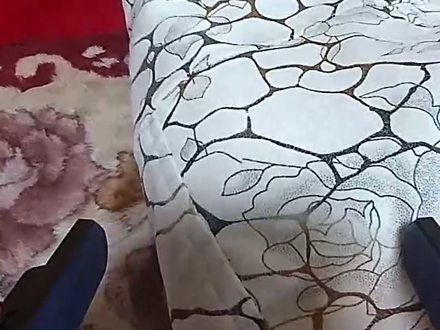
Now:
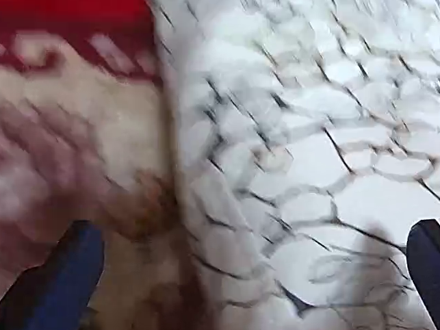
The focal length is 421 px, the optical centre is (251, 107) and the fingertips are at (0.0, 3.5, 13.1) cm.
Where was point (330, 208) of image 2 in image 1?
[246, 124]
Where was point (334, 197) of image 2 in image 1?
[251, 113]
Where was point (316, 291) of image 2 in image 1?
[228, 204]
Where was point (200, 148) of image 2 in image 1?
[144, 99]
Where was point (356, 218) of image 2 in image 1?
[274, 130]
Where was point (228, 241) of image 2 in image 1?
[155, 170]
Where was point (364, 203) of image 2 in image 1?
[284, 117]
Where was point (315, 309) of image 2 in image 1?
[228, 224]
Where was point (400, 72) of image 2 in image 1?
out of view
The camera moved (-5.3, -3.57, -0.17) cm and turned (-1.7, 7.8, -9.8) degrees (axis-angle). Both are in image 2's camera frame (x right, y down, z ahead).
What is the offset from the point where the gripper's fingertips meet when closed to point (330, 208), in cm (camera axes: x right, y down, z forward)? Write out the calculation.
In image 1: (246, 124)
Lens distortion: small
Corrected for the turn = (246, 124) rotated by (1.7, -7.8, 9.8) degrees = (187, 106)
Shift in x = 187 - 330 = -143 px
Pixels from centre = 187 - 251 = -64 px
Depth = (focal length × move right - pixels from centre × move ahead) / shift = (421 × (-5.3) - (-64) × (-0.17)) / (-143) = (-2231.3 - 10.88) / (-143) = -2242.18 / (-143) = 15.7 cm
Right of the camera ≈ 3.1 cm
Down from the camera ≈ 3.9 cm
From the fingertips = (right, down, depth) - fingertips = (3.1, 3.9, 15.7) - (0.0, 3.5, 13.1) = (3.1, 0.4, 2.6) cm
Would closing now pinch that exact spot? no
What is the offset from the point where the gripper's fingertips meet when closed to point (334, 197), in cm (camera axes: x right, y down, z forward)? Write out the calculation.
In image 1: (251, 113)
Lens distortion: small
Corrected for the turn = (251, 113) rotated by (1.7, -7.8, 9.8) degrees = (194, 96)
Shift in x = 194 - 334 = -140 px
Pixels from centre = 194 - 251 = -57 px
Depth = (focal length × move right - pixels from centre × move ahead) / shift = (421 × (-5.3) - (-57) × (-0.17)) / (-140) = (-2231.3 - 9.69) / (-140) = -2240.99 / (-140) = 16.0 cm
Right of the camera ≈ 3.3 cm
Down from the camera ≈ 3.5 cm
From the fingertips = (right, down, depth) - fingertips = (3.3, 3.5, 16.0) - (0.0, 3.5, 13.1) = (3.3, 0.0, 2.9) cm
Would closing now pinch that exact spot? no
